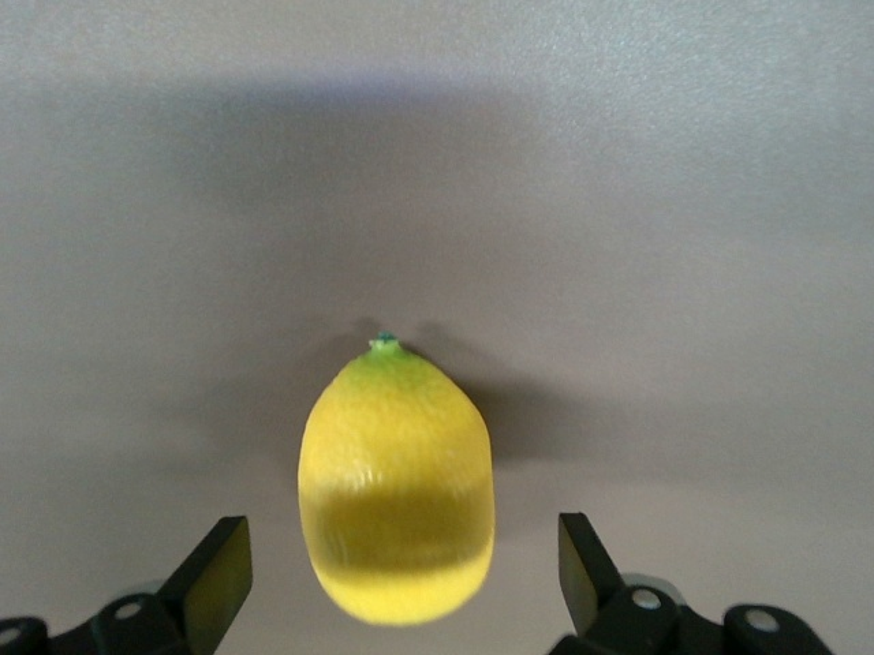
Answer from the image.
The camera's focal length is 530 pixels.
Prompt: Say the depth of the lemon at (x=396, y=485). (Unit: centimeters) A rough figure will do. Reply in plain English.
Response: Approximately 15cm.

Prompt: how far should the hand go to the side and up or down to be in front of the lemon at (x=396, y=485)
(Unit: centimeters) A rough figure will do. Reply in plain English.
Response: I'd say 0cm to the left and 2cm up.

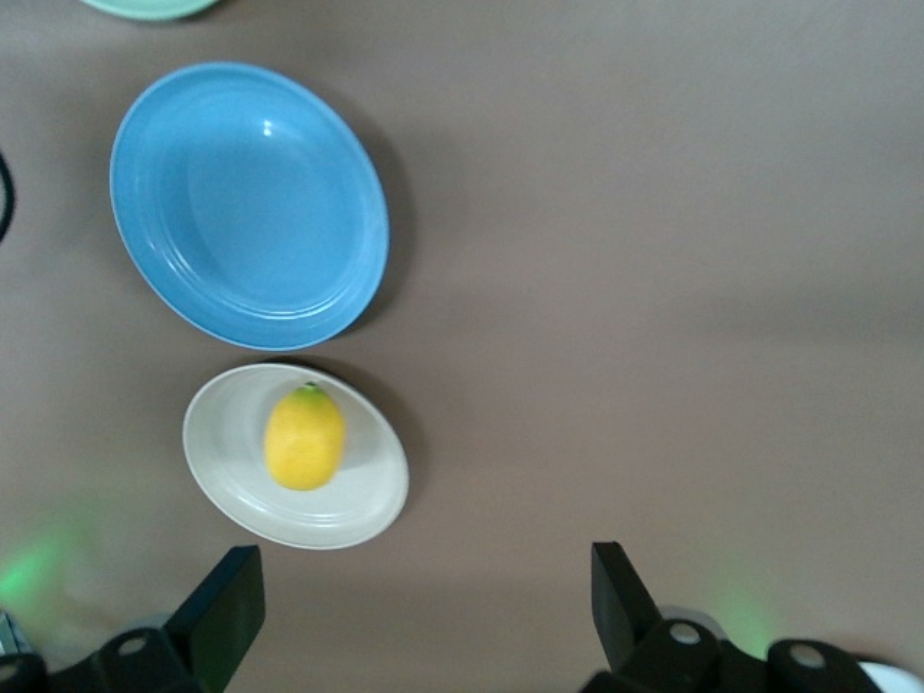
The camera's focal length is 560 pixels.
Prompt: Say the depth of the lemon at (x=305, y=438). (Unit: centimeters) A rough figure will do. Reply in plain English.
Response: Approximately 42cm.

